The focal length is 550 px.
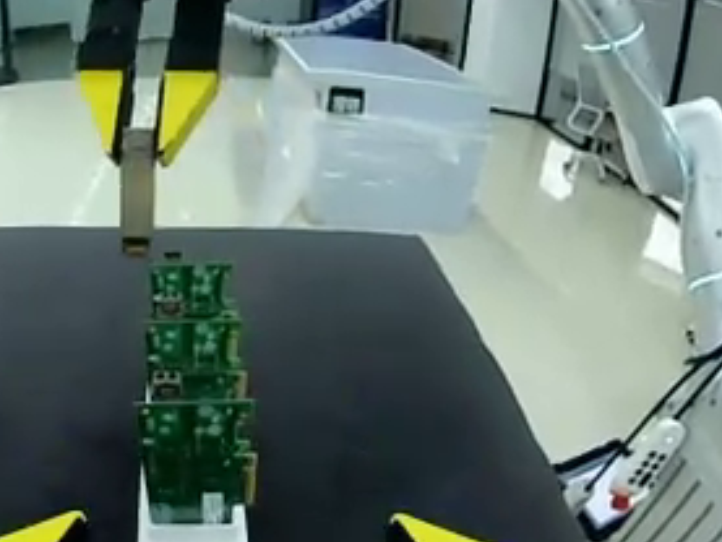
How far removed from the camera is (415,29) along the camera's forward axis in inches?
211.43

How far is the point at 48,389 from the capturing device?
0.452m

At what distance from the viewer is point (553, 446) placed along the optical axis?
1546 millimetres

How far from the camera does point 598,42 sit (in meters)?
0.646

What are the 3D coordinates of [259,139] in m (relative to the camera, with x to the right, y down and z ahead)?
(-0.682, -0.922, 3.701)

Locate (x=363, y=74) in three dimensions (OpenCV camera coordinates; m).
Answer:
(0.036, -0.872, 2.339)

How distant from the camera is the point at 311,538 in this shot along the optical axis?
37.8cm

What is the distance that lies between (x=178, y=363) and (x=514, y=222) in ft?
9.699

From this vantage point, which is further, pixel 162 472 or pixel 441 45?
pixel 441 45

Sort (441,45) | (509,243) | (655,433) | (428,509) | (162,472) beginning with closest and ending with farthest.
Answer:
(162,472), (428,509), (655,433), (509,243), (441,45)

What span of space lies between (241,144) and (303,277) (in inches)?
121.69

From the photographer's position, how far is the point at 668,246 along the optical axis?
337.3cm

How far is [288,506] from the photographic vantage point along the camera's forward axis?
400mm

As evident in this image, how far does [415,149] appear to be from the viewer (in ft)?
8.307

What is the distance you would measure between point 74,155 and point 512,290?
8.903 ft

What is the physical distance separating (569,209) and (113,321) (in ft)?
11.272

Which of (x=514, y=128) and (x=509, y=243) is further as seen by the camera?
(x=514, y=128)

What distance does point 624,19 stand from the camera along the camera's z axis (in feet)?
1.964

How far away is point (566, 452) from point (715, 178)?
110.6 cm

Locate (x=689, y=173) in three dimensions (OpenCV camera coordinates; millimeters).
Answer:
(486, -149, 691)

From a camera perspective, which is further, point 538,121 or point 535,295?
point 538,121

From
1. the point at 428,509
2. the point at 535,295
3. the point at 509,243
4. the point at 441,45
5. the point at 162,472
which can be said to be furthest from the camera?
the point at 441,45

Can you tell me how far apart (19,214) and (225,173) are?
119.2cm
